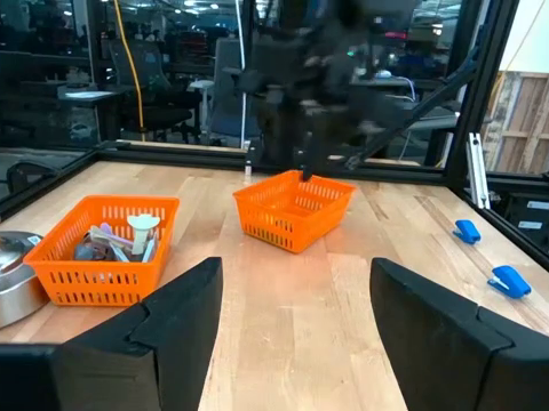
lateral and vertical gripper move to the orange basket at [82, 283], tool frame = left by 17 centimeters; down by 12 centimeters
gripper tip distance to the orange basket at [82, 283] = 28 centimeters
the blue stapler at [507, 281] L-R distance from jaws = right by 27 centimeters
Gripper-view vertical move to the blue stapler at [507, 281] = down
